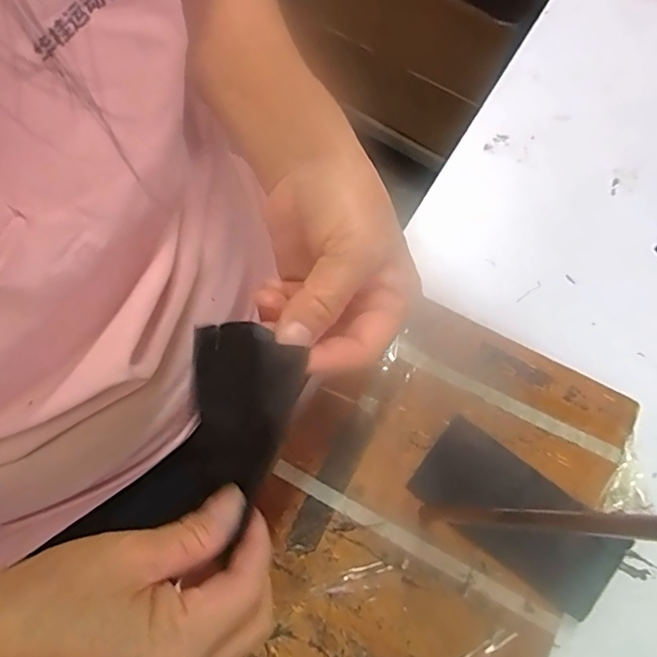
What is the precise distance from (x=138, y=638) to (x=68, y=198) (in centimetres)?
16.9

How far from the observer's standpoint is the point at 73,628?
0.19 metres

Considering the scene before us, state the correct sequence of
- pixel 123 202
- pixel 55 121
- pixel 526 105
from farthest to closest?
pixel 526 105, pixel 123 202, pixel 55 121

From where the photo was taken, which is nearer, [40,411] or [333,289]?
[333,289]

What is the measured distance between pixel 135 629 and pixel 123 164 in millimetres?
183

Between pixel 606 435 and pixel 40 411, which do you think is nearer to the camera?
pixel 40 411

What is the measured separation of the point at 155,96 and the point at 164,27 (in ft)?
0.09

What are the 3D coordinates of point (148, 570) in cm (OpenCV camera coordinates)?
(-7.0, 9.4, 21.3)

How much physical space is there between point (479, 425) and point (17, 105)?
0.28m

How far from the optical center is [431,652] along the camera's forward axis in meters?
0.29

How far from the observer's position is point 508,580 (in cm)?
30.2

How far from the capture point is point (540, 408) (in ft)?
1.09

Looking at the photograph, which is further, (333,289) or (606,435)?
(606,435)

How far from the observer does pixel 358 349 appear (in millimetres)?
233

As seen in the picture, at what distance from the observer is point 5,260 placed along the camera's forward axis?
0.667ft

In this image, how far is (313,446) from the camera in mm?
325

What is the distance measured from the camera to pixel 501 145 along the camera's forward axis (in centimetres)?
40.2

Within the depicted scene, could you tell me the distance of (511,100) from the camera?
0.41 metres

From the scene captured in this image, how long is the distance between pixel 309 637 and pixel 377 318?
0.18 meters

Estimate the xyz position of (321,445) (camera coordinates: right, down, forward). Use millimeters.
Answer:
(-4, 70, 326)

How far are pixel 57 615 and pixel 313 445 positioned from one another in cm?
16.2

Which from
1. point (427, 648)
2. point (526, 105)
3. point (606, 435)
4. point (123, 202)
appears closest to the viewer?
point (123, 202)

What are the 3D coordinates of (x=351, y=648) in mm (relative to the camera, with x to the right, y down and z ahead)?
(12, 171, 293)
